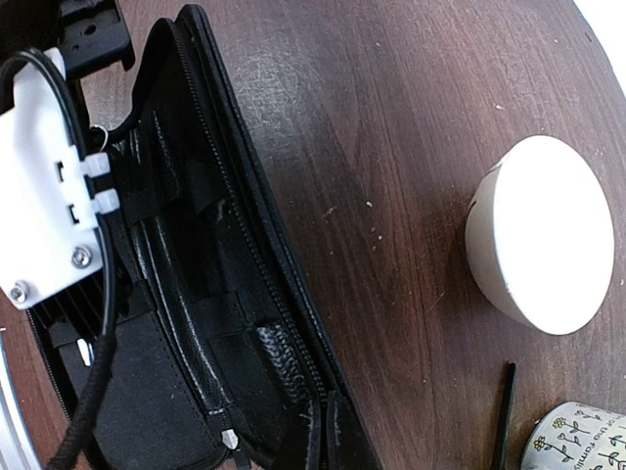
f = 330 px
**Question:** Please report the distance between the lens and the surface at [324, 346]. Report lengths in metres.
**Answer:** Approximately 0.087 metres.

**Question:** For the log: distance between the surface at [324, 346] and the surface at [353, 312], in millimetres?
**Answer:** 110 millimetres

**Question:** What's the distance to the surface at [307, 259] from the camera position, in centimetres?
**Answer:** The camera is 19.4 centimetres from the surface at [307, 259].

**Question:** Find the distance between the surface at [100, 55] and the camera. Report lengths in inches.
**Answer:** 3.3 inches or so.

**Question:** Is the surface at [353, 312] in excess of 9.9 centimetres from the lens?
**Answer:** Yes

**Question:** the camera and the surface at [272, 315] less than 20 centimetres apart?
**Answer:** Yes

